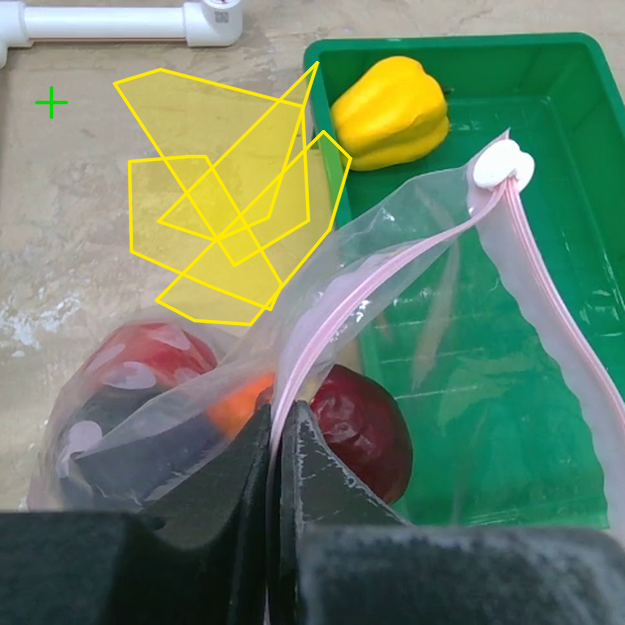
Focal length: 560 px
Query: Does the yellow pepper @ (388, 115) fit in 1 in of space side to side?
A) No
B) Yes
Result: A
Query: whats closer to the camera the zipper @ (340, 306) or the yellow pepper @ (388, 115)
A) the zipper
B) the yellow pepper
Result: A
